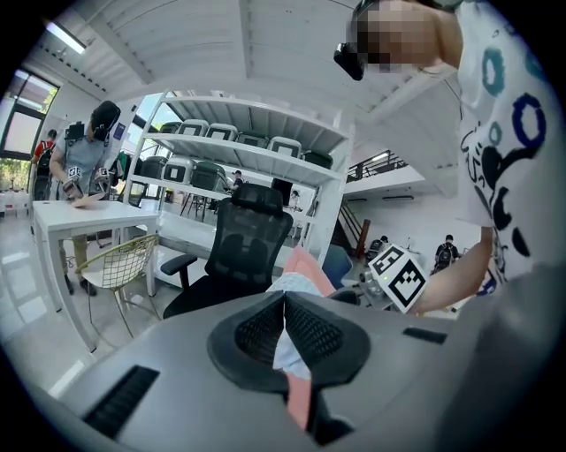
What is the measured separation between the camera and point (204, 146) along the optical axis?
1.02m

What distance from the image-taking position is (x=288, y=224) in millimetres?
900

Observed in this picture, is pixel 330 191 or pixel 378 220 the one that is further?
pixel 378 220

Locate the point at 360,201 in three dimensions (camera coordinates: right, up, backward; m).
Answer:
(3.955, 1.129, -6.109)

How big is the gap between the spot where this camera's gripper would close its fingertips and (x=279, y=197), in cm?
78.9

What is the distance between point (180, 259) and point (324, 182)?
1405 mm

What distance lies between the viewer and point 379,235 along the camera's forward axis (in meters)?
4.52

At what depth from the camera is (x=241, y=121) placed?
1.19 metres

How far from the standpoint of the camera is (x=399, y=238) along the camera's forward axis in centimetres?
364.2

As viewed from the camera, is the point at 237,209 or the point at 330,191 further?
the point at 330,191

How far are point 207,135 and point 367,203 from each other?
21.586 ft

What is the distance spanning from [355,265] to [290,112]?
130.12 inches

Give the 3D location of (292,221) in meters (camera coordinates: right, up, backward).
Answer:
(0.069, 0.019, -0.910)

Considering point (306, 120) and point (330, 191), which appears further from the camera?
point (330, 191)

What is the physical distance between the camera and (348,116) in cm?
146.8

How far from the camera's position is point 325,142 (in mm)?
1271

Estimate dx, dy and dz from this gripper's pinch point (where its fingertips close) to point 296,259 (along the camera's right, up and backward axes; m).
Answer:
(0.050, -0.091, -0.405)

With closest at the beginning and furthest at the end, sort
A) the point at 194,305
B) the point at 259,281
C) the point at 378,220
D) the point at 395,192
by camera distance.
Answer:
the point at 194,305 < the point at 259,281 < the point at 395,192 < the point at 378,220

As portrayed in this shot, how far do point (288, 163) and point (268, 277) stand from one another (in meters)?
0.92

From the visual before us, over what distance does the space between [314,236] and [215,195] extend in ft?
3.73

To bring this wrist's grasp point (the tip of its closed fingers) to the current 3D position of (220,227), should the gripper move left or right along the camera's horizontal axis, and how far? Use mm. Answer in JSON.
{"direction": "left", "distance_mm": 426}

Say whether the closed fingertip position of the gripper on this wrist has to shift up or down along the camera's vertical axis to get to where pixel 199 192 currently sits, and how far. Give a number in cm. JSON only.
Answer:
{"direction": "up", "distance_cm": 30.0}

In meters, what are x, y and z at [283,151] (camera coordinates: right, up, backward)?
(0.011, 0.649, -1.097)

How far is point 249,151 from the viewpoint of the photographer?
93.6cm

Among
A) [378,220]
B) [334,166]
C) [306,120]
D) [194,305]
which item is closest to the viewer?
[194,305]

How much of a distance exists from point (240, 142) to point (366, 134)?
80.83 inches

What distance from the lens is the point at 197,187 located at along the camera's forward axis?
1006 millimetres
